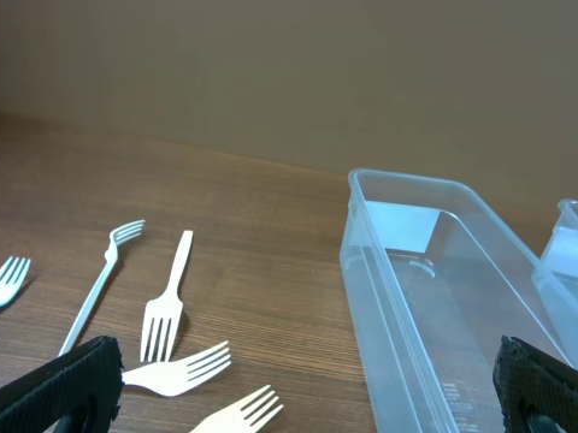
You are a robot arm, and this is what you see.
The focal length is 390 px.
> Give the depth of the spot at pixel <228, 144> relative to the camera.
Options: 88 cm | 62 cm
62 cm
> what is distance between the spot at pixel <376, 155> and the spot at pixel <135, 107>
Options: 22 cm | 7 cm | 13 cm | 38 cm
38 cm
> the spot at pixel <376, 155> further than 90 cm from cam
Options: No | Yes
No
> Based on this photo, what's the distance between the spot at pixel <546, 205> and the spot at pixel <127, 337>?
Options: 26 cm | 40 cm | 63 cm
63 cm
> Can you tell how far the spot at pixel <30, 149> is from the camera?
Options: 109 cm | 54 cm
54 cm
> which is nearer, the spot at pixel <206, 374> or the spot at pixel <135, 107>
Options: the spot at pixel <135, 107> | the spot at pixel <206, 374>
the spot at pixel <206, 374>
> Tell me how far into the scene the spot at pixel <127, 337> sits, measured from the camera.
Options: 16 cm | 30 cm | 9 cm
30 cm
